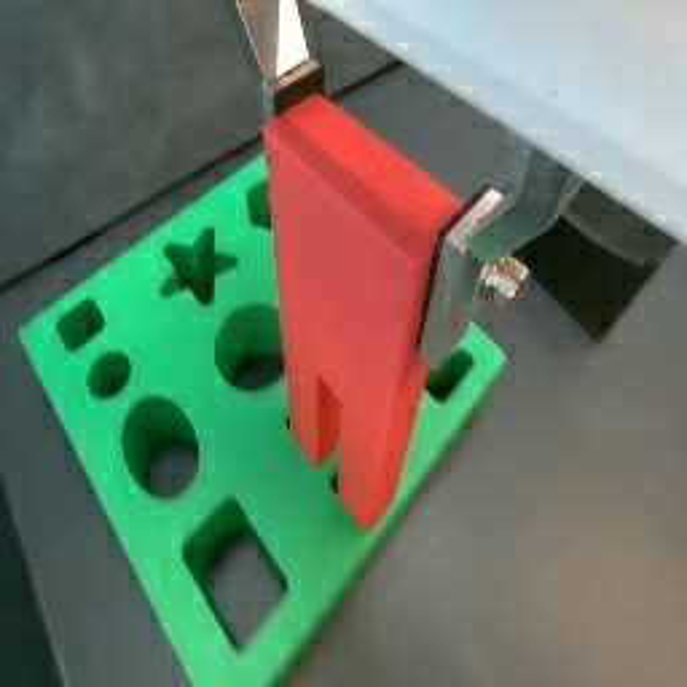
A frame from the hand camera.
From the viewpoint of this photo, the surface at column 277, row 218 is 14.7 centimetres away.
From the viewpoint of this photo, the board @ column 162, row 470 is 28.8 centimetres away.
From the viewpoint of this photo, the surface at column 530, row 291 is 37.0 centimetres away.
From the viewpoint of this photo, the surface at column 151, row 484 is 28.3 centimetres away.
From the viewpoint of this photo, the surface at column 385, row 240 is 11.1 centimetres away.
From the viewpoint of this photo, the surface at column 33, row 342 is 27.0 centimetres away.
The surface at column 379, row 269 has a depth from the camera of 11.8 centimetres.
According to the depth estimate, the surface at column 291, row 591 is 21.4 centimetres from the camera.
